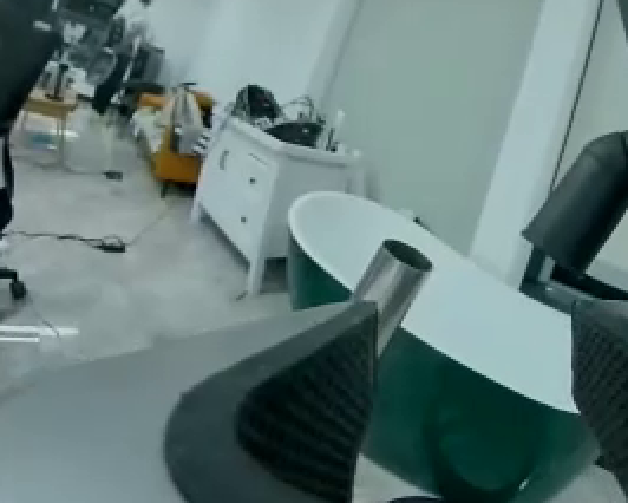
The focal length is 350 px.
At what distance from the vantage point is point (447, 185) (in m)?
1.719

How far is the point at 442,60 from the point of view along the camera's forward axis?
167.8cm

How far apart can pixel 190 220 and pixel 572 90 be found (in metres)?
2.453

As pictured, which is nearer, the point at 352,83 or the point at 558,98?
the point at 558,98

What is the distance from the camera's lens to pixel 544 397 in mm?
731

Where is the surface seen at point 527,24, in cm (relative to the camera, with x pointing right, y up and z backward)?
(96.4, 106.8, -125.1)

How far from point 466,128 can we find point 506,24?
1.971ft

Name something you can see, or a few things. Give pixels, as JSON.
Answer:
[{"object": "grey stone floor", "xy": [46, 265]}]

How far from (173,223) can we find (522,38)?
2.382 m

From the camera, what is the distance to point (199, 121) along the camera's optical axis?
299.3 cm

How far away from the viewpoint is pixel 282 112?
7.464ft

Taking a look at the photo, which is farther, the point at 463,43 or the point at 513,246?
the point at 463,43

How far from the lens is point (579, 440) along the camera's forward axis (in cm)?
72.8

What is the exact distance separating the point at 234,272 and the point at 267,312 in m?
0.392

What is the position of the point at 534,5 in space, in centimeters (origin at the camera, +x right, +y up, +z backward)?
(99.4, 116.6, -120.2)

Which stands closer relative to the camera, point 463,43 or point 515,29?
point 515,29

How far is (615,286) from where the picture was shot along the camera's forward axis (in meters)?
1.429

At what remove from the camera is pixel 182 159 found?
279.5 centimetres
